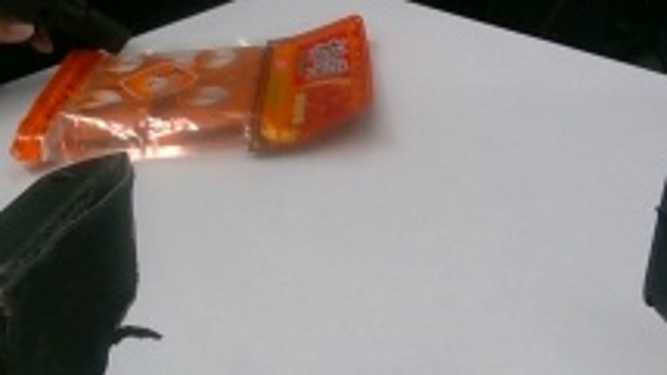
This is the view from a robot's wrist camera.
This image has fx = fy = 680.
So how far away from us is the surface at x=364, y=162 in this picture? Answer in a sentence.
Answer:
Measured from the camera, the surface at x=364, y=162 is 44.5 centimetres away.
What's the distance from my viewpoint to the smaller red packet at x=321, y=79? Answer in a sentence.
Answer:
The distance from the camera to the smaller red packet at x=321, y=79 is 51.3 centimetres.
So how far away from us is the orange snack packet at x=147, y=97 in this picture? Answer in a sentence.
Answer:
Relative to the camera, the orange snack packet at x=147, y=97 sits at a depth of 50.9 centimetres.
